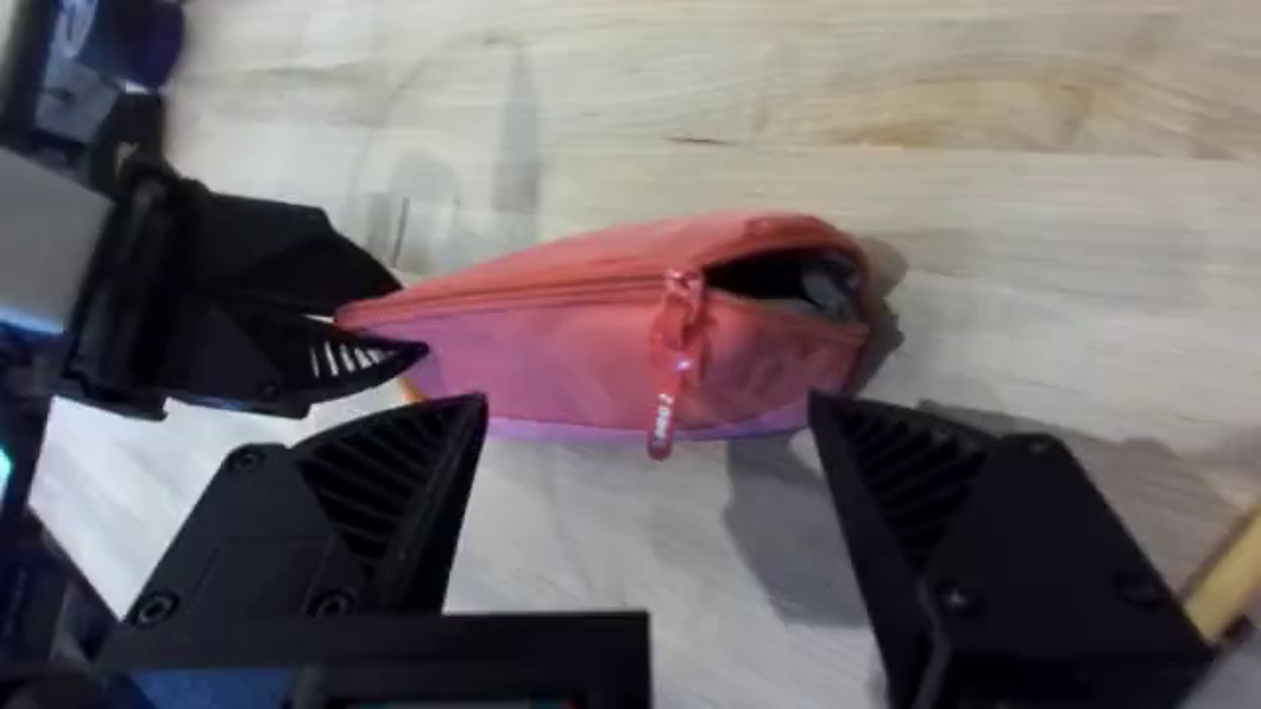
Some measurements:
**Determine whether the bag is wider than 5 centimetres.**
yes

